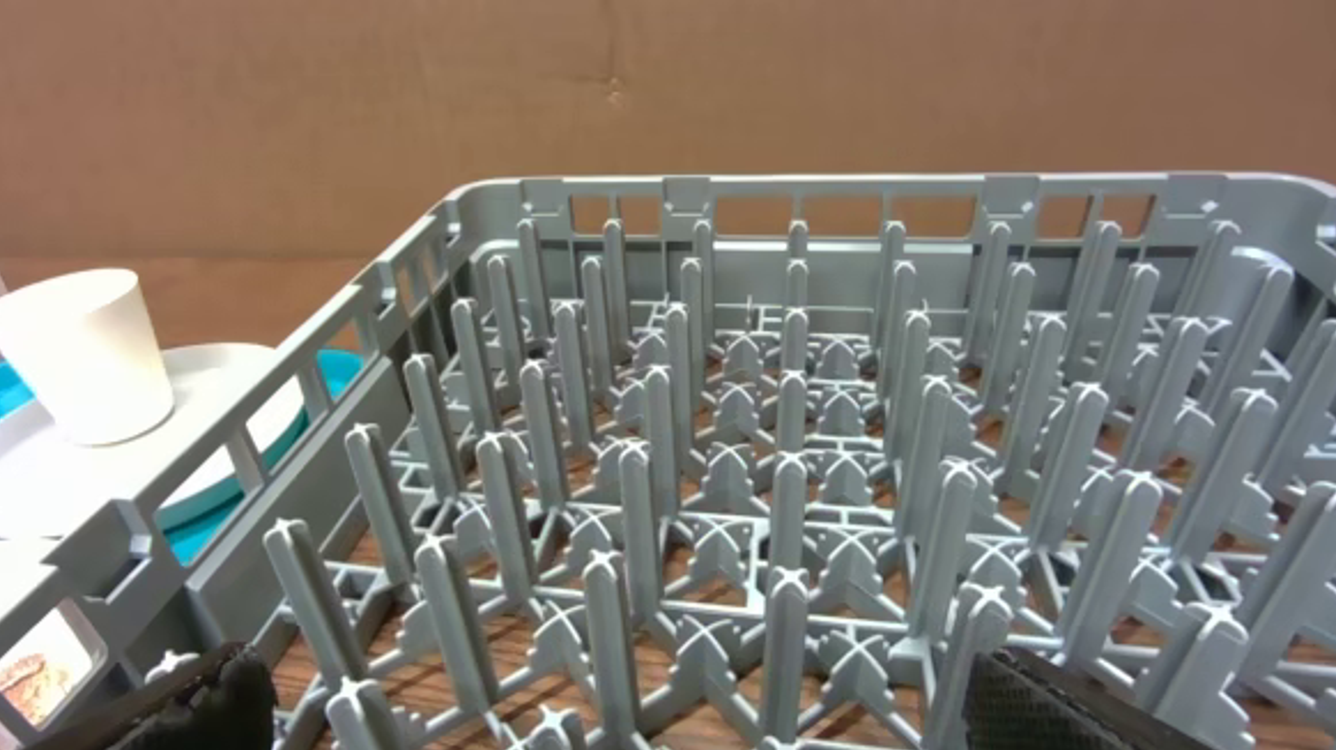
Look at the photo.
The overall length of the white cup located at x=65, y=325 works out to four inches.
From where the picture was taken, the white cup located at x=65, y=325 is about fifteen inches away.
